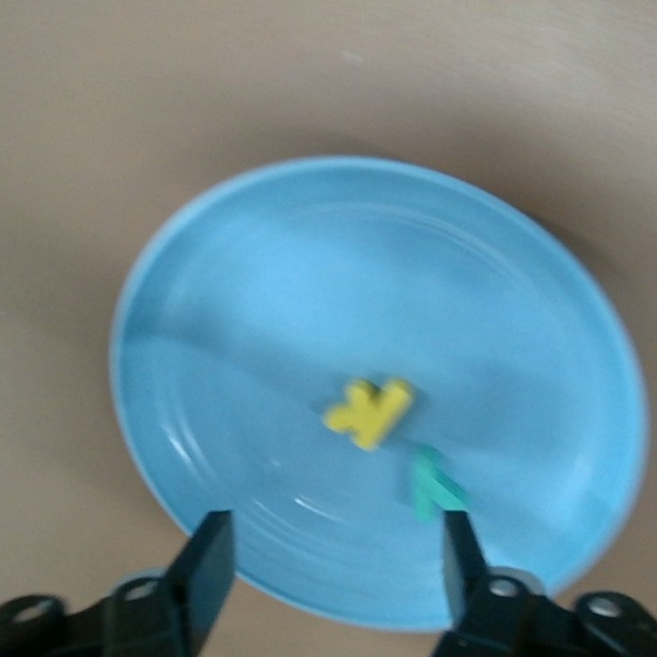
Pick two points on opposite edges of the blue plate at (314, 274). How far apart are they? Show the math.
Real size ≈ 19.4 cm
Edge pixels: (170, 221), (589, 564)
Size in the image = sqrt((589 - 170)^2 + (564 - 221)^2) = 541 px
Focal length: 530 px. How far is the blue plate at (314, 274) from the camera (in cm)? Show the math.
Depth = focal length * real size / size in the image = 530 * 19.4 / 541 = 19.0 cm
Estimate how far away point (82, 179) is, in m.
0.204
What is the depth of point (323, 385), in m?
0.210
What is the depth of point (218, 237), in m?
0.185
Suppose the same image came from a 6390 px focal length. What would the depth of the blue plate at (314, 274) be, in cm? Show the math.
Depth = focal length * real size / size in the image = 6390 * 19.4 / 541 = 229.1 cm
